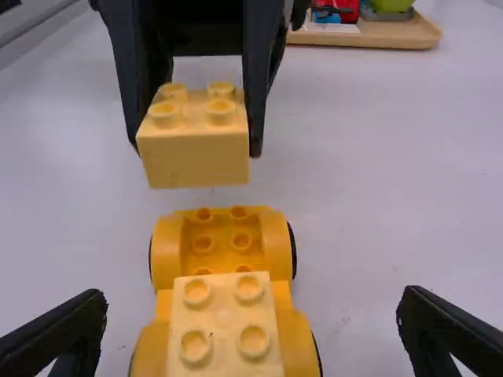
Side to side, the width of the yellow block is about 1.2 inches.
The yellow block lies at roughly 3.6 inches from the camera.
